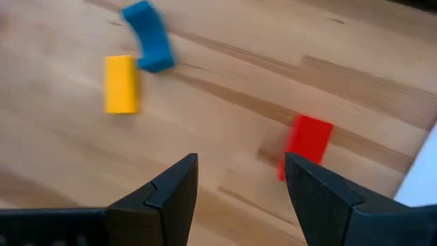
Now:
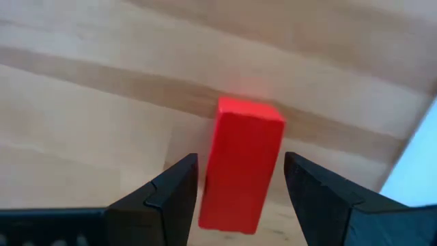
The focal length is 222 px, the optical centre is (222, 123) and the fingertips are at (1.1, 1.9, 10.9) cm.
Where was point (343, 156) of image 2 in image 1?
[369, 161]
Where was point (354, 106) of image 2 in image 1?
[377, 130]
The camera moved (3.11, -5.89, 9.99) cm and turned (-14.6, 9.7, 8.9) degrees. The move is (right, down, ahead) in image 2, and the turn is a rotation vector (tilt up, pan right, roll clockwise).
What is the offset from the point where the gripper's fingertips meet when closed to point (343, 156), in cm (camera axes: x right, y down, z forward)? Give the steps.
Same point in image 1: (369, 161)
Lens distortion: small
With the camera's turn undone = (369, 161) rotated by (14.6, -9.7, -8.9) degrees = (320, 85)
Parallax in y = 85 - 156 = -71 px
Pixels from centre = 85 - 123 = -38 px
Depth = (focal length * move down - pixels from centre * move ahead) / parallax = (222 * (-5.89) - (-38) * 9.99) / (-71) = (-1307.58 - (-379.62)) / (-71) = -927.96 / (-71) = 13.1 cm
Right of the camera = (x - centre x) * depth / focal length = (343 - 222) * 13.1 / 222 = 7.1 cm
Down from the camera = (y - centre y) * depth / focal length = (156 - 123) * 13.1 / 222 = 1.9 cm
Offset = (right, down, depth) - fingertips = (7.1, 1.9, 13.1) - (1.1, 1.9, 10.9) = (6.0, 0.0, 2.2) cm
Would closing now pinch that exact spot? no
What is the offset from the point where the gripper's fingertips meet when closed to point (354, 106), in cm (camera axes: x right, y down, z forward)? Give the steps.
Same point in image 1: (377, 130)
Lens distortion: small
With the camera's turn undone = (377, 130) rotated by (14.6, -9.7, -8.9) degrees = (326, 55)
Parallax in y = 55 - 106 = -51 px
Pixels from centre = 55 - 123 = -68 px
Depth = (focal length * move down - pixels from centre * move ahead) / parallax = (222 * (-5.89) - (-68) * 9.99) / (-51) = (-1307.58 - (-679.32)) / (-51) = -628.26 / (-51) = 12.3 cm
Right of the camera = (x - centre x) * depth / focal length = (354 - 222) * 12.3 / 222 = 7.3 cm
Down from the camera = (y - centre y) * depth / focal length = (106 - 123) * 12.3 / 222 = -0.9 cm
Offset = (right, down, depth) - fingertips = (7.3, -0.9, 12.3) - (1.1, 1.9, 10.9) = (6.2, -2.8, 1.4) cm
Would closing now pinch that exact spot? no
